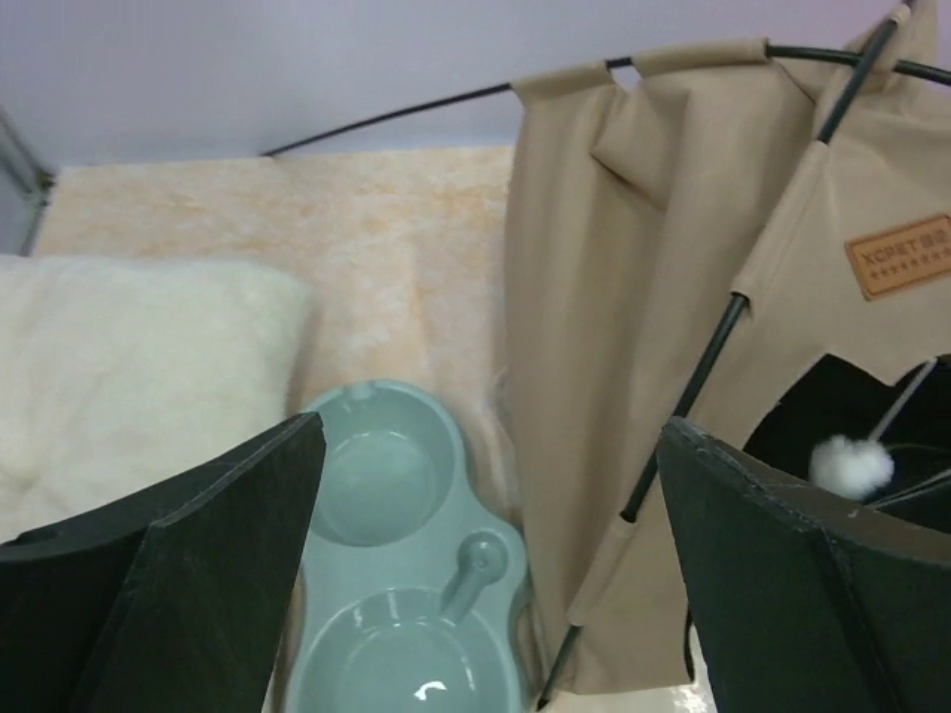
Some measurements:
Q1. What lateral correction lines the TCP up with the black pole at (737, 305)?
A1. Right: 100 millimetres

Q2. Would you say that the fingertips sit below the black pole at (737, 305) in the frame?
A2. Yes

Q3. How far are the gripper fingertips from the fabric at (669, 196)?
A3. 215 millimetres

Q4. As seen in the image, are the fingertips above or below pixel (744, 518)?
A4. Above

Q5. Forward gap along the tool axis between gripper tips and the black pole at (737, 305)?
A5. 85 millimetres

